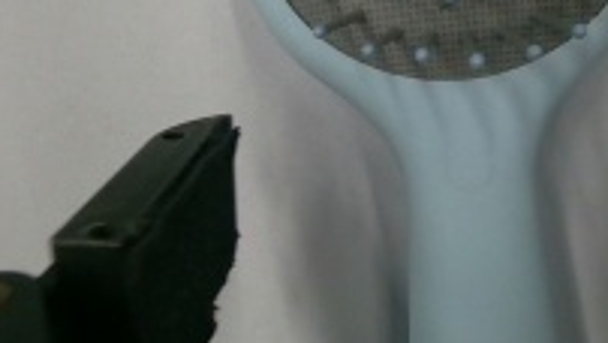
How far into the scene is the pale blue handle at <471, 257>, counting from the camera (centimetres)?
about 8.5cm
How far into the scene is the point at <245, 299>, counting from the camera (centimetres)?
about 12.4cm
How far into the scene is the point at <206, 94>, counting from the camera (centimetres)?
about 12.7cm
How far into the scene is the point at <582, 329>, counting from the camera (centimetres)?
about 11.2cm
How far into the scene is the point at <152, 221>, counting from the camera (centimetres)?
about 7.1cm
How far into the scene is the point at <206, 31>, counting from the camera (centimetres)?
about 12.7cm
